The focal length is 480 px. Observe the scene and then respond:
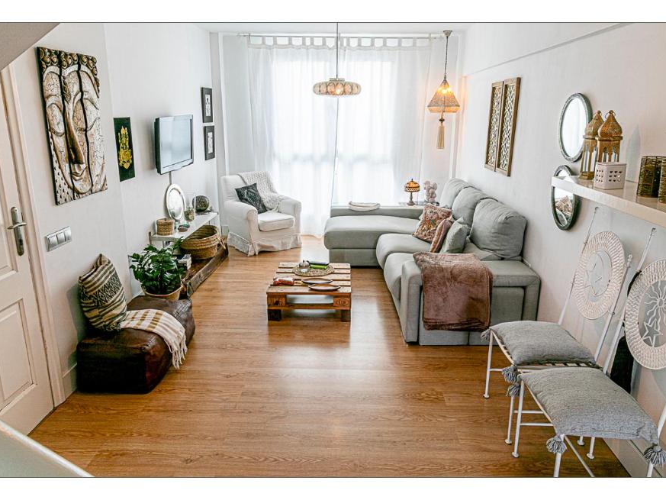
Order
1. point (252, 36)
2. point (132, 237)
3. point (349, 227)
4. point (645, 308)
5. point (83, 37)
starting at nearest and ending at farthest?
point (645, 308)
point (83, 37)
point (132, 237)
point (349, 227)
point (252, 36)

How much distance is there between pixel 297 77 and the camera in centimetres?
607

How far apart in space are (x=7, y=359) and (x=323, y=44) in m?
4.95

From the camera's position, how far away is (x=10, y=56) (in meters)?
0.98

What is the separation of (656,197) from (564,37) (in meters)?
1.58

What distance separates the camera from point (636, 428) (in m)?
1.74

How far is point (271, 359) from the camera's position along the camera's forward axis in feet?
10.5

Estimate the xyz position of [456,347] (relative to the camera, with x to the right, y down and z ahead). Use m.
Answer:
(0.87, 0.69, 3.40)

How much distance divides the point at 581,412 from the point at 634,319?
1.74 feet

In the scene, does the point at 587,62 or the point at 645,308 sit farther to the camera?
the point at 587,62

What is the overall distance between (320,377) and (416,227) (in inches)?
101

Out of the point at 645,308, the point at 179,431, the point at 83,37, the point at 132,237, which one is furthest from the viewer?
the point at 132,237

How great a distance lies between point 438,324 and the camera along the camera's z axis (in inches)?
131

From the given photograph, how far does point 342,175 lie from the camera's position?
20.9 ft

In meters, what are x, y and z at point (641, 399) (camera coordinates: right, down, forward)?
(1.38, 0.67, 2.15)

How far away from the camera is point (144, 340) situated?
9.30ft

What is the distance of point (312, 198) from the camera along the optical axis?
6.47m

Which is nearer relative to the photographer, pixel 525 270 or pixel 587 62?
pixel 587 62

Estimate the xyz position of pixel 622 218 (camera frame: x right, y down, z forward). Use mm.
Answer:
(1399, -151, 2327)

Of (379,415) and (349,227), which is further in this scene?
(349,227)

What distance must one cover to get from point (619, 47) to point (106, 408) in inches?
128

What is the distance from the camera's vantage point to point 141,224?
4187 millimetres

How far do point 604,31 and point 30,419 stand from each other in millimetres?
3535
